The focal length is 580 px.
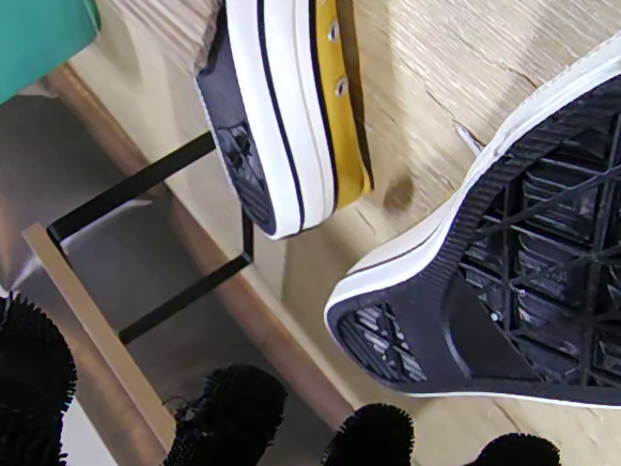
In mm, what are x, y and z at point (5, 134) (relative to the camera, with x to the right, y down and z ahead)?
(-367, -119, 685)

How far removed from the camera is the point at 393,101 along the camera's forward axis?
26.5cm

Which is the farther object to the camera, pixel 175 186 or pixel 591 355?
pixel 175 186

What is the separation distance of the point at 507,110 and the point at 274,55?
89 mm

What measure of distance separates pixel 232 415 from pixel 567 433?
221 millimetres

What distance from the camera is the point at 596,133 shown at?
5.36 inches

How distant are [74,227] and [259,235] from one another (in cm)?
19.3

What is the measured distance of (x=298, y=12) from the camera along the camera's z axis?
9.17 inches

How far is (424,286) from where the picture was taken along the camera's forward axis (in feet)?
0.67

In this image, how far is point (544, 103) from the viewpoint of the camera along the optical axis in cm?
14.2

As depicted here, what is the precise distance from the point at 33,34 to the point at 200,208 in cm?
22.5

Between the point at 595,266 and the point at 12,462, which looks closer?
the point at 12,462

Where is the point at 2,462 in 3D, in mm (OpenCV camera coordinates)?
(-37, 27, 64)

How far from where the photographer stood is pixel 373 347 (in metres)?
0.26

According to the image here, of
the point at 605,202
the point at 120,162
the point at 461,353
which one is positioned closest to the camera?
the point at 605,202

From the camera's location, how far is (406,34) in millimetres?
238

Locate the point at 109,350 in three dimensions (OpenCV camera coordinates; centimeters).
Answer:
(-11.9, 6.9, 32.8)

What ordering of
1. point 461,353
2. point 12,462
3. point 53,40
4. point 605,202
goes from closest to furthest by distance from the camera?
point 12,462 < point 605,202 < point 461,353 < point 53,40

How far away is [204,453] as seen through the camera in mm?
115

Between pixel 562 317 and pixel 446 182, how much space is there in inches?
4.38

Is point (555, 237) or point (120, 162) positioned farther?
point (120, 162)

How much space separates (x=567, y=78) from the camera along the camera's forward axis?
13.8cm

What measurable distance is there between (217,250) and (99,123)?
0.769 feet
